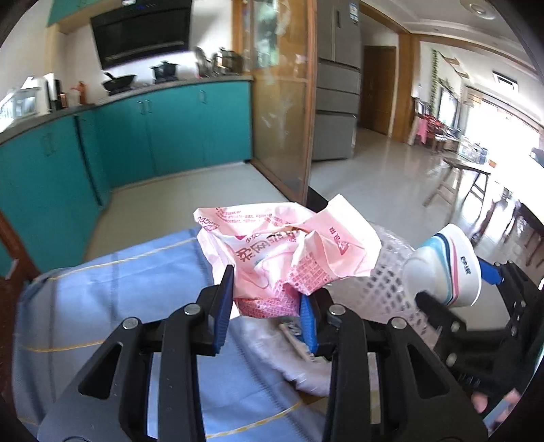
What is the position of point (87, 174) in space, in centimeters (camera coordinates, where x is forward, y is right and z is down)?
(95.2, -111.5, -28.1)

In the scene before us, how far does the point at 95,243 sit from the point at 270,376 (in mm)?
1251

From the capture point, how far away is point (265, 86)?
1277mm

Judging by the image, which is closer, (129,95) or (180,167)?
(129,95)

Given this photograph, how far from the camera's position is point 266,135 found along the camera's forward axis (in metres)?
1.444

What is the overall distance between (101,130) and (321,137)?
6.134 feet

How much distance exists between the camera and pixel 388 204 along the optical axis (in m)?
1.359

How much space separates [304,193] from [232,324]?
1010 mm

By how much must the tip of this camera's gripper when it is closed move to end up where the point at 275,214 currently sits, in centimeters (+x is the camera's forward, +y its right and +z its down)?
(0.1, 0.8, -3.7)

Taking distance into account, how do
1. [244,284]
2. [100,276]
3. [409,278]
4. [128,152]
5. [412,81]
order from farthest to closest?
[412,81], [128,152], [100,276], [409,278], [244,284]

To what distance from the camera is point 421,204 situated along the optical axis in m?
1.388

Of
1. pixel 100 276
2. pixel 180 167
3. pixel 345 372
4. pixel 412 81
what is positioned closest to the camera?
pixel 345 372

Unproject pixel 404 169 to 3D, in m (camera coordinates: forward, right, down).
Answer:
(2.001, 1.650, -0.572)

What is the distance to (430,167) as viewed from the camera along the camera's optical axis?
7.234 feet

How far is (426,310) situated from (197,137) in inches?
66.44

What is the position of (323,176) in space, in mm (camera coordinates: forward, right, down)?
(1667, 502, -350)

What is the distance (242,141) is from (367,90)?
3.787 m

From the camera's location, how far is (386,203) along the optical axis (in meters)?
1.367

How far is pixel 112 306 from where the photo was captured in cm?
23.0

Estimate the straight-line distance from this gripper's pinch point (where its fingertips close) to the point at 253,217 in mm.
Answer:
36

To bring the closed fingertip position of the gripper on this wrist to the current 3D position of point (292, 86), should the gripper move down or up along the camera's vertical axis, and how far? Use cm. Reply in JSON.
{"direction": "up", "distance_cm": 76.7}

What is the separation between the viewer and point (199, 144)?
1.538 meters

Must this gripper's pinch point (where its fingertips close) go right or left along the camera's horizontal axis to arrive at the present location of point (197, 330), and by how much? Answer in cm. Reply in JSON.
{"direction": "left", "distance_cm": 2.5}

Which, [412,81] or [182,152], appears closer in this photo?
[182,152]

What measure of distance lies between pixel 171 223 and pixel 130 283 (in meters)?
0.907

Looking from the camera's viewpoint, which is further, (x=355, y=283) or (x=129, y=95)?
(x=129, y=95)

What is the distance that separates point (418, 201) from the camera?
1.425 m
